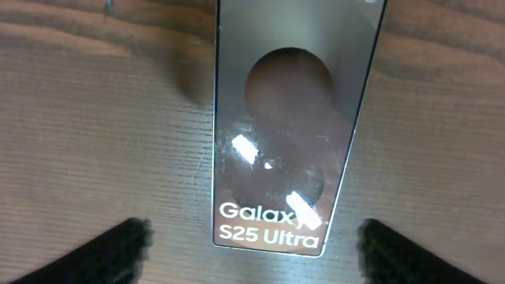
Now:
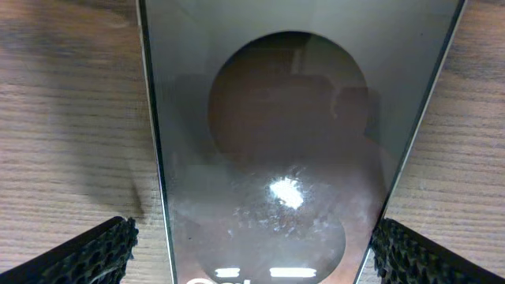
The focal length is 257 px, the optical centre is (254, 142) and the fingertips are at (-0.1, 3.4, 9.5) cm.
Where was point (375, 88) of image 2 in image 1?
[337, 81]
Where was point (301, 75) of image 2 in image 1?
[295, 71]
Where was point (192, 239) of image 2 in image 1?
[227, 172]
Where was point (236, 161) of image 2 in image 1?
[258, 120]
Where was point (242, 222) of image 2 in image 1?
[259, 160]
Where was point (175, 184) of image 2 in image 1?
[222, 132]
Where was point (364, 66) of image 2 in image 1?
[330, 68]
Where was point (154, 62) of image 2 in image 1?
[219, 63]
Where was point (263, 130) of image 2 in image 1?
[274, 103]
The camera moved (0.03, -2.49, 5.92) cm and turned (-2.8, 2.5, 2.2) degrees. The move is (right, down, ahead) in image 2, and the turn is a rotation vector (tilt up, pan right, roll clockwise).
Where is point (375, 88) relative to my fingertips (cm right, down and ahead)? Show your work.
Same point in image 1: (337, 81)
Lens distortion: small
With the camera's turn undone = (337, 81) rotated by (2.8, -2.5, -2.2) degrees = (323, 66)
Disparity in x = 323 - 375 = -52 px
Pixels from centre = 323 - 254 = 69 px
Depth = (focal length * move right - pixels from centre * move ahead) / disparity = (257 * 0.03 - 69 * 5.92) / (-52) = (7.71 - 408.48) / (-52) = -400.77 / (-52) = 7.7 cm
Right of the camera = (x - centre x) * depth / focal length = (375 - 254) * 7.7 / 257 = 3.6 cm
Down from the camera = (y - centre y) * depth / focal length = (88 - 142) * 7.7 / 257 = -1.6 cm
Offset = (right, down, depth) - fingertips = (3.6, -1.6, 7.7) - (-0.1, 3.4, 9.5) = (3.7, -5.0, -1.8) cm
Is that point where the fingertips would close? no
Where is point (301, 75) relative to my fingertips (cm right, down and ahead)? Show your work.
Same point in image 1: (295, 71)
Lens distortion: small
With the camera's turn undone = (295, 71) rotated by (2.8, -2.5, -2.2) degrees = (281, 56)
Disparity in x = 281 - 301 = -20 px
Pixels from centre = 281 - 254 = 27 px
Depth = (focal length * move right - pixels from centre * move ahead) / disparity = (257 * 0.03 - 27 * 5.92) / (-20) = (7.71 - 159.84) / (-20) = -152.13 / (-20) = 7.6 cm
Right of the camera = (x - centre x) * depth / focal length = (301 - 254) * 7.6 / 257 = 1.4 cm
Down from the camera = (y - centre y) * depth / focal length = (75 - 142) * 7.6 / 257 = -2.0 cm
Offset = (right, down, depth) - fingertips = (1.4, -2.0, 7.6) - (-0.1, 3.4, 9.5) = (1.5, -5.4, -1.9) cm
Is that point where the fingertips would close? no
